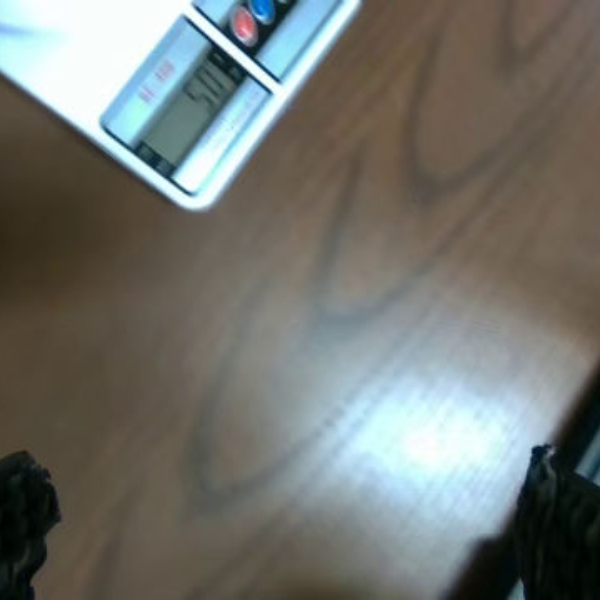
- If you want to line up with the display near [210, 85], is it a left or a right move?
- Left
- In the wrist camera, up or down from the end effector centerline, how far is the scale near [170, 75]? Roughly is fine. Write numbers in words.
- Up by six centimetres
- Give the depth of the display near [210, 85] relative to the camera. Roughly is fine. Write numbers in words.
- Twenty-six centimetres
- how far till the fingertips are even with the scale near [170, 75]
Roughly is fine. Write numbers in words.
- Twenty-one centimetres
- Relative to the gripper, how far over to the left or right is the scale near [170, 75]? Roughly is fine. Write numbers in words.
- Left by six centimetres
